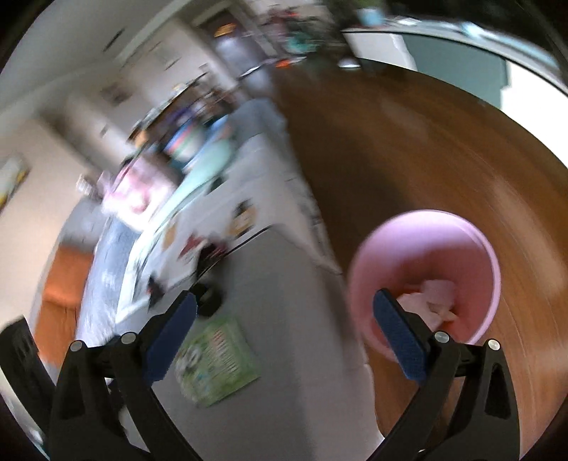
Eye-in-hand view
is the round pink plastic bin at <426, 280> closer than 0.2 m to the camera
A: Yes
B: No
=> B
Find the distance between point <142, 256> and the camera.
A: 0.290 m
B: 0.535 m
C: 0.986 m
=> B
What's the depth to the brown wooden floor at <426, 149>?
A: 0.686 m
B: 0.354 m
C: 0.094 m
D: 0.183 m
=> A
